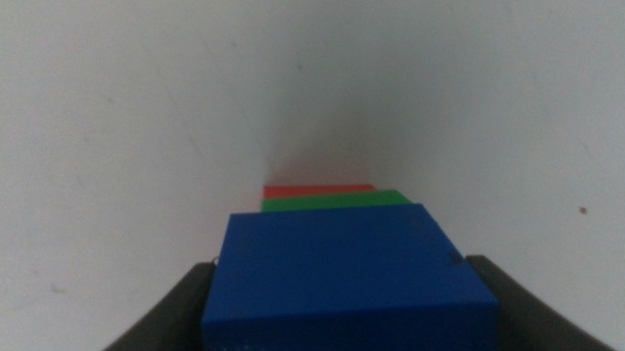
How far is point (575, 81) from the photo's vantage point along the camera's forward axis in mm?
238

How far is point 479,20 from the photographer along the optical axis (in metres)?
0.232

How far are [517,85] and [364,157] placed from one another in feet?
0.251

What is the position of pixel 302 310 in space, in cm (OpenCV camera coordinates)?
(-0.2, 2.5, 9.7)

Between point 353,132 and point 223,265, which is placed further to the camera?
point 353,132

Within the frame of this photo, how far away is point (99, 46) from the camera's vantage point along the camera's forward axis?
226 millimetres

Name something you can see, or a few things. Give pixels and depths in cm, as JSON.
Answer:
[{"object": "blue cube", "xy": [349, 288], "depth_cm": 10.5}]

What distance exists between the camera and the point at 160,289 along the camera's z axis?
244 mm

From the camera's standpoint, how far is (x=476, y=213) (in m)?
0.245

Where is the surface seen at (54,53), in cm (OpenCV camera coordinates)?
(-10.8, -5.1, 22.6)

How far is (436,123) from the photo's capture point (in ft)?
0.781

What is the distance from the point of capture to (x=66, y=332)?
246mm

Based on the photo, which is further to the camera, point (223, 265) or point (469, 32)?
point (469, 32)

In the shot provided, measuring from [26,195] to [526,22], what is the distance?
0.761 ft

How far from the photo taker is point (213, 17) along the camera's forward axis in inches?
8.90

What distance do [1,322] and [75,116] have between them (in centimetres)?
9.9

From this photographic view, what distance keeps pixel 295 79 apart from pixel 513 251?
130 millimetres
